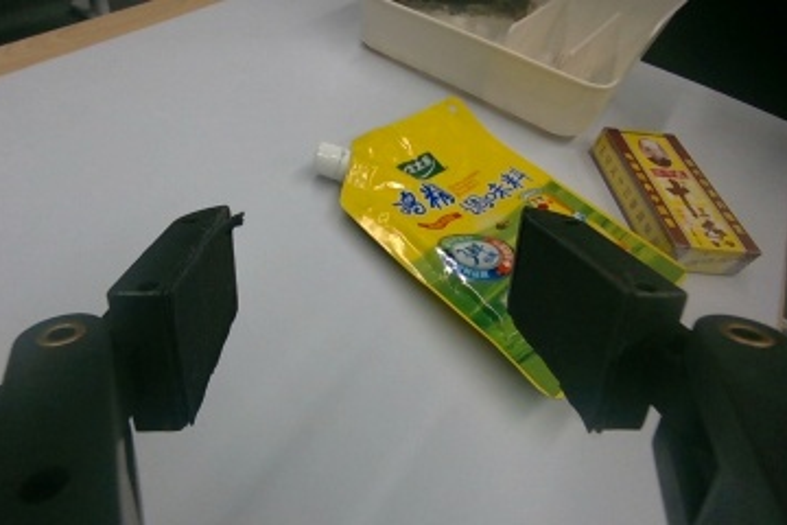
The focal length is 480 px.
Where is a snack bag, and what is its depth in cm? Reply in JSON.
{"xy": [440, 187], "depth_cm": 31.3}
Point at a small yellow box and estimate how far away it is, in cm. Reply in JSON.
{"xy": [678, 213], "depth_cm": 30.4}
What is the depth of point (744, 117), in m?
0.456
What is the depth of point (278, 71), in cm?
38.9
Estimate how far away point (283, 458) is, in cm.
19.6
